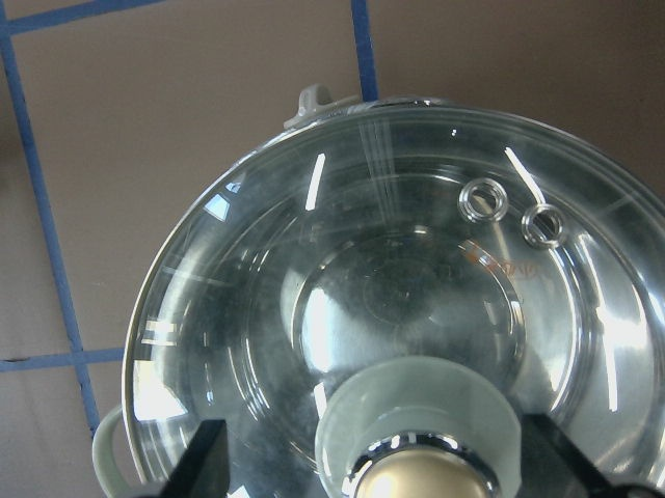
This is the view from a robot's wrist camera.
Question: Quick one: the point at (65, 200) or the point at (463, 430), which is farther out from the camera? Return JSON.
Answer: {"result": "point at (65, 200)"}

Question: Quick one: the point at (459, 452) or the point at (110, 143), which is farther out from the camera? Return JSON.
Answer: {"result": "point at (110, 143)"}

Question: Can you estimate how far the point at (65, 200) is from the point at (177, 66)? Report lengths in centimeters. Return JSON.
Answer: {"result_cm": 12.5}

Question: Depth reading at the point at (100, 219)? Report lengths in centimeters. Return JSON.
Answer: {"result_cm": 34.0}

Question: Estimate the camera's range to the point at (205, 48). Report lengths in centimeters. Return JSON.
Answer: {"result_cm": 31.2}

Question: What's the camera's distance to the point at (177, 66)? Report lengths in centimeters. Return JSON.
Answer: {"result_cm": 31.6}

Question: How much distance lies between the point at (463, 430) and the point at (459, 452), point to point? Report lengths in centimeters. Return JSON.
Answer: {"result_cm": 0.9}

